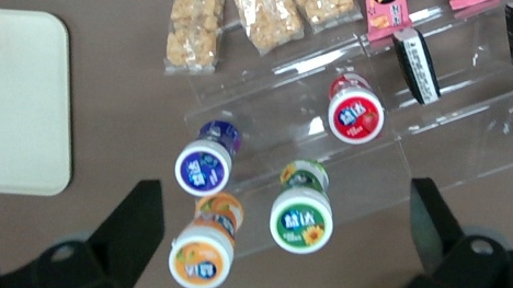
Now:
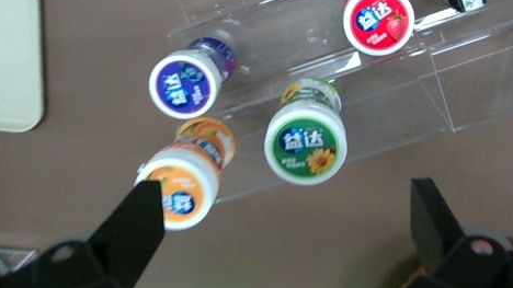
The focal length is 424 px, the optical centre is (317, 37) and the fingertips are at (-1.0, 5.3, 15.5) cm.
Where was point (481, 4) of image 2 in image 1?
[437, 98]
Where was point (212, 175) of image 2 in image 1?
[228, 246]
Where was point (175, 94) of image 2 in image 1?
[196, 177]
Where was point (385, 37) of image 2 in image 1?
[361, 130]
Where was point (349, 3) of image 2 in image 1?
[332, 104]
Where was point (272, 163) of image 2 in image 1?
[276, 238]
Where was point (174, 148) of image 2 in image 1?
[198, 225]
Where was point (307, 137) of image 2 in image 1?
[302, 218]
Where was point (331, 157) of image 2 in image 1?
[321, 231]
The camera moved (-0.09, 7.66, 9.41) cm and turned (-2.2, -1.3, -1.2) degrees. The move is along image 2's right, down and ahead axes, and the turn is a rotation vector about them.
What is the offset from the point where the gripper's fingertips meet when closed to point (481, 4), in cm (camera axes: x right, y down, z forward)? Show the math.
In image 1: (437, 98)
Lens distortion: small
Corrected for the turn = (437, 98) rotated by (2.2, 1.3, 1.2) degrees = (446, 84)
Parallax in y = 84 - 4 = 80 px
Pixels from centre = 84 - 37 = 47 px
Depth = (focal length × move down - pixels from centre × move ahead) / parallax = (424 × 7.66 - 47 × 9.41) / 80 = (3247.84 - 442.27) / 80 = 2805.57 / 80 = 35.1 cm
Right of the camera = (x - centre x) × depth / focal length = (481 - 317) × 35.1 / 424 = 13.6 cm
Down from the camera = (y - centre y) × depth / focal length = (4 - 37) × 35.1 / 424 = -2.7 cm
Offset = (right, down, depth) - fingertips = (13.6, -2.7, 35.1) - (-1.0, 5.3, 15.5) = (14.6, -8.0, 19.6) cm
Between the fingers? no
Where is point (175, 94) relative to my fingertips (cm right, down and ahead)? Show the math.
In image 1: (196, 177)
Lens distortion: small
Corrected for the turn = (196, 177) rotated by (2.2, 1.3, 1.2) degrees = (205, 156)
Parallax in y = 156 - 94 = 62 px
Pixels from centre = 156 - 37 = 119 px
Depth = (focal length × move down - pixels from centre × move ahead) / parallax = (424 × 7.66 - 119 × 9.41) / 62 = (3247.84 - 1119.79) / 62 = 2128.05 / 62 = 34.3 cm
Right of the camera = (x - centre x) × depth / focal length = (175 - 317) × 34.3 / 424 = -11.5 cm
Down from the camera = (y - centre y) × depth / focal length = (94 - 37) × 34.3 / 424 = 4.6 cm
Offset = (right, down, depth) - fingertips = (-11.5, 4.6, 34.3) - (-1.0, 5.3, 15.5) = (-10.5, -0.7, 18.8) cm
Between the fingers? no
